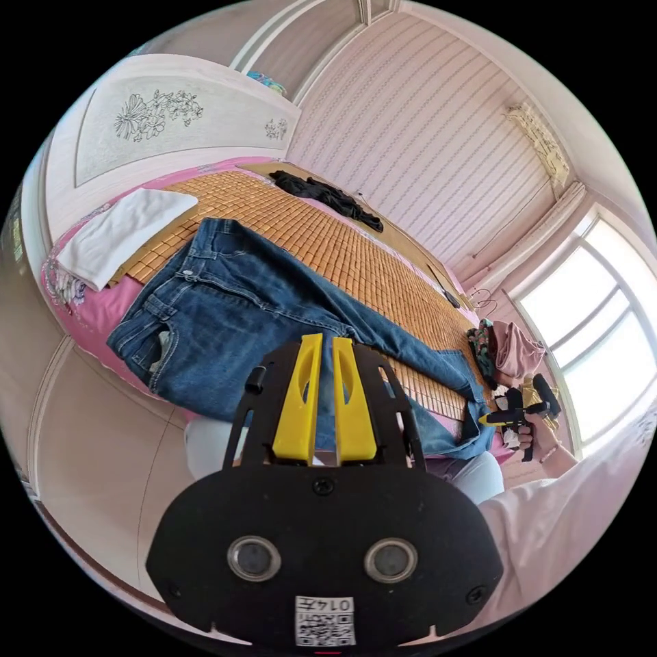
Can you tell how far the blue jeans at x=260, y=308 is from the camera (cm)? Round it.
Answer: 38 cm
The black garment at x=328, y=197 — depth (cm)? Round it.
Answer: 108 cm
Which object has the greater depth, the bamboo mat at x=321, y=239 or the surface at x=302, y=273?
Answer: the bamboo mat at x=321, y=239
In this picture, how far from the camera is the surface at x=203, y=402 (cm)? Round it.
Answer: 24 cm
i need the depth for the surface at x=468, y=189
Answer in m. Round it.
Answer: 1.46 m
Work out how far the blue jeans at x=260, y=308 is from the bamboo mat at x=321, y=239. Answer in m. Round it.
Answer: 0.52 m
